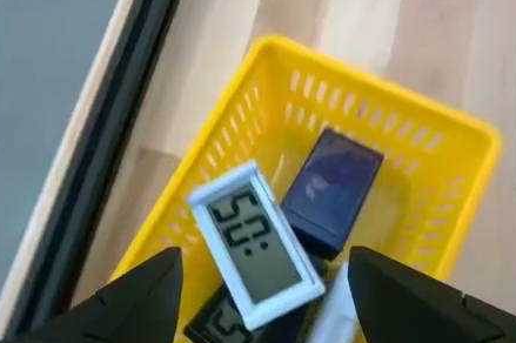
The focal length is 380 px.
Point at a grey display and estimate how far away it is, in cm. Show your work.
Location: (252, 241)
Opposite edges: (228, 195), (278, 291)
Apparent size = √((278 − 228)² + (291 − 195)²) = 108 px
Real size ≈ 4.3 cm
Depth = focal length × real size / apparent size = 380 × 4.3 / 108 = 15.1 cm
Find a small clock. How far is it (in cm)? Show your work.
Location: (273, 282)
Opposite edges: (218, 178), (287, 312)
Apparent size = √((287 − 218)² + (312 − 178)²) = 151 px
Real size ≈ 6.0 cm
Depth = focal length × real size / apparent size = 380 × 6.0 / 151 = 15.1 cm
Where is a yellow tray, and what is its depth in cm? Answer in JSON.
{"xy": [296, 94], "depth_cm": 19.0}
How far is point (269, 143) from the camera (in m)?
0.214
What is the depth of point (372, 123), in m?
0.179
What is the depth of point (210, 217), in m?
0.158
